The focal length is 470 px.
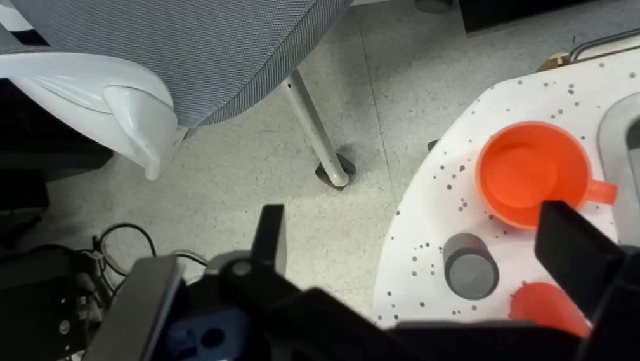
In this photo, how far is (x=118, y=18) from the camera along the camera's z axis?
467mm

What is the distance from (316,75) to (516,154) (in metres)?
0.65

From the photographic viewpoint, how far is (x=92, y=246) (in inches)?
41.06

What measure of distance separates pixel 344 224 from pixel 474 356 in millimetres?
792

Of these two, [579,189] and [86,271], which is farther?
[86,271]

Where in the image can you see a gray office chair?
(201, 20)

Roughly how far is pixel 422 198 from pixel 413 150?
54.6cm

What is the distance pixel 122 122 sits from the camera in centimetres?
30.8

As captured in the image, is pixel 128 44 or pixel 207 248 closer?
pixel 128 44

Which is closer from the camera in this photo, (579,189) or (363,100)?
(579,189)

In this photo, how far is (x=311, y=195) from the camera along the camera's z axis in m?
0.90

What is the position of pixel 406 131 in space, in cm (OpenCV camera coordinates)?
(15.7, -8.9, 84.1)

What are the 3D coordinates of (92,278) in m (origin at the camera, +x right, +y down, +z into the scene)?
(-0.485, 0.208, 1.019)

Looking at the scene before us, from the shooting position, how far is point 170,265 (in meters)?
0.11

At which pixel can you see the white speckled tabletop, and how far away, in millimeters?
(424, 224), 305 millimeters

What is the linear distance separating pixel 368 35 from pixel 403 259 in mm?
637

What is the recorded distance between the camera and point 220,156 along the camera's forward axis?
0.95 m

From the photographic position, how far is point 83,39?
489mm

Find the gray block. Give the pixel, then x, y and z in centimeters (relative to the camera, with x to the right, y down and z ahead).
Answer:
(471,271), at (7.7, 4.6, 23.5)

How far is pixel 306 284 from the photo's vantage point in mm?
904
